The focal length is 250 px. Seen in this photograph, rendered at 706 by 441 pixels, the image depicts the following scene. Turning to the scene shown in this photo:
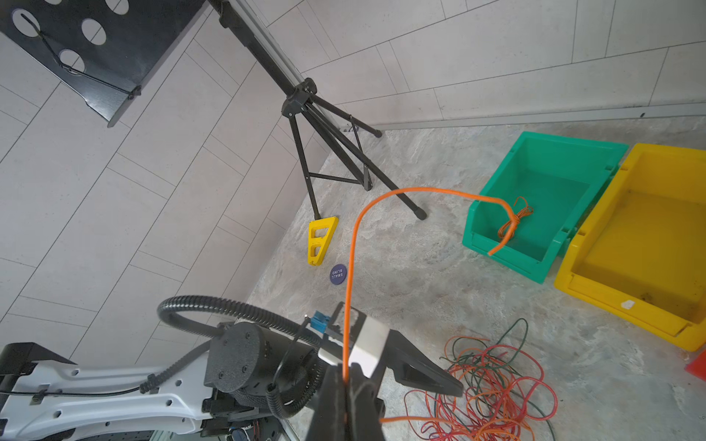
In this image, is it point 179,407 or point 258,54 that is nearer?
point 179,407

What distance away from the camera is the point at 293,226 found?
0.801 metres

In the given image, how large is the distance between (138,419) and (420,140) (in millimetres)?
681

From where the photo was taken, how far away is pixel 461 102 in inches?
21.95

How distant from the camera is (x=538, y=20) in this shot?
0.364 meters

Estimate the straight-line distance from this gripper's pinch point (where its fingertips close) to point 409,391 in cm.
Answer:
39.1

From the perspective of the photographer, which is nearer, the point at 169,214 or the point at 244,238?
the point at 169,214

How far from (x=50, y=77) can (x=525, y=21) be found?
2.824ft

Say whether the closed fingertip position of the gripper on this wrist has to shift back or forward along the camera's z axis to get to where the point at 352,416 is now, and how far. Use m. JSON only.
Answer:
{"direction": "back", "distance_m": 0.028}

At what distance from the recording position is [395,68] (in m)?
0.570

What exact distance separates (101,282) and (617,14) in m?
1.057

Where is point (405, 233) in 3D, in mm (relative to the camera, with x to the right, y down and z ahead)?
(138, 0, 543)

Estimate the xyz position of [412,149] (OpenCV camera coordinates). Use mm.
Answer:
(180, -198, 627)

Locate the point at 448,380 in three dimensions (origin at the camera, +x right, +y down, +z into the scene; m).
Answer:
(0.109, 0.140, 0.252)

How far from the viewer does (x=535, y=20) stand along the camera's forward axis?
14.42 inches

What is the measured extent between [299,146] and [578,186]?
49.5 centimetres

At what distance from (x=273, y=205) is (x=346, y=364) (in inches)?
31.60

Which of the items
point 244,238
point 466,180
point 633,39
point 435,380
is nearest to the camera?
point 435,380

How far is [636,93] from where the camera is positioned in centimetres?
37.9

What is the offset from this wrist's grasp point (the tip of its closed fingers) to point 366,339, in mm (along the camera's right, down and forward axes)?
(21, 38, 126)

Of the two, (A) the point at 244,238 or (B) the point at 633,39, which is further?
(A) the point at 244,238

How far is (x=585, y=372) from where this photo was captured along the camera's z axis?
0.307 m

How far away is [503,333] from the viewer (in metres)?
0.371

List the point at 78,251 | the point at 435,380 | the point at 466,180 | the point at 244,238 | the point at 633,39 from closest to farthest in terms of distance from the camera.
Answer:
the point at 435,380 → the point at 633,39 → the point at 466,180 → the point at 78,251 → the point at 244,238

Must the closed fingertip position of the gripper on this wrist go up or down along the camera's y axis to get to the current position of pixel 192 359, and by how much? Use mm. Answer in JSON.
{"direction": "down", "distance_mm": 85}

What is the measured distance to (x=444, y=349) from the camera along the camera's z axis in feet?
1.338

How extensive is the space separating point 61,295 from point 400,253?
775mm
